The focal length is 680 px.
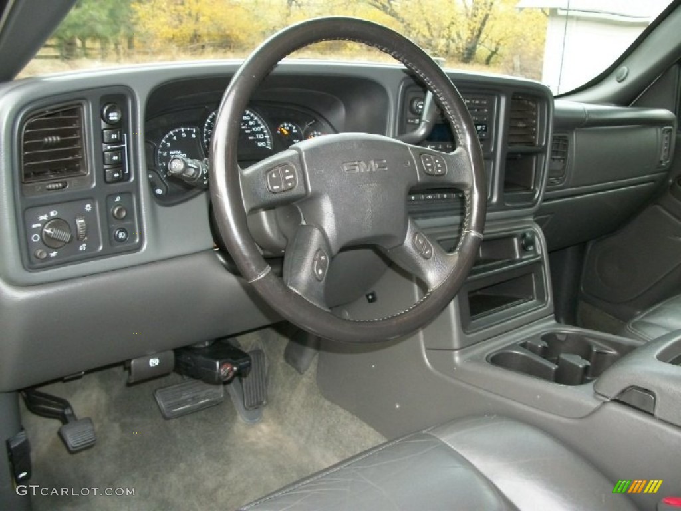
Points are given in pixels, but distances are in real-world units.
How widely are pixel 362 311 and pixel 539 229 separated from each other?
2.23 feet

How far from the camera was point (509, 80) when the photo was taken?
81.4 inches

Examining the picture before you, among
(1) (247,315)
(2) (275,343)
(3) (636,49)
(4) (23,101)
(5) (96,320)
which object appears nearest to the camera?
(4) (23,101)

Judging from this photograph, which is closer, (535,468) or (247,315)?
(535,468)

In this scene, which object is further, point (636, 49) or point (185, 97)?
point (636, 49)

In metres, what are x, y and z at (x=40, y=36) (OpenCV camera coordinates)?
(-0.55, -0.40, 1.24)

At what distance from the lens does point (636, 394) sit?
1488mm

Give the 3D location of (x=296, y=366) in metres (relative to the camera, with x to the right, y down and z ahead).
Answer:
(-0.16, 0.41, 2.52)

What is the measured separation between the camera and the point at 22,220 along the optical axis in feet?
4.47

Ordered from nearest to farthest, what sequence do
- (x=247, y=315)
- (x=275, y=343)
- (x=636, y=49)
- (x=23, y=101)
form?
(x=23, y=101) → (x=247, y=315) → (x=275, y=343) → (x=636, y=49)

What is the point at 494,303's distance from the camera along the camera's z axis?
2230 millimetres

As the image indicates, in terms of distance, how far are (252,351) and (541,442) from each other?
131 centimetres

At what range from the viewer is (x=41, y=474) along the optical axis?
212cm

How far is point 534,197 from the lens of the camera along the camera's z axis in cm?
227

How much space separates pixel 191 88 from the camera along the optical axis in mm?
1604

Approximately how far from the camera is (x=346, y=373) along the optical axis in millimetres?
2297

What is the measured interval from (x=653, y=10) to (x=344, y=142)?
2273mm

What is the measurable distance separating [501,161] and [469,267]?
0.74 metres

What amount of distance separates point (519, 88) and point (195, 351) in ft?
4.26

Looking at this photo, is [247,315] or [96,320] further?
[247,315]

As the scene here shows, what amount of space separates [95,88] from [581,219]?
2.09 metres

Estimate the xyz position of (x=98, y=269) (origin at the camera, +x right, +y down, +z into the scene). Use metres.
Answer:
(-0.54, 0.03, 1.51)

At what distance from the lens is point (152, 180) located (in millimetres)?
1610
